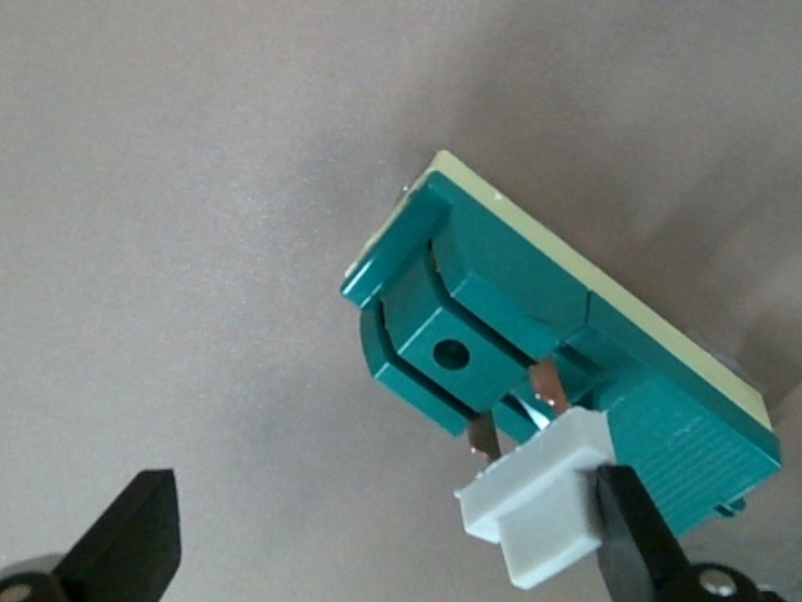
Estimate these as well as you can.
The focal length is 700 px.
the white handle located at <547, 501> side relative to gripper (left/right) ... right
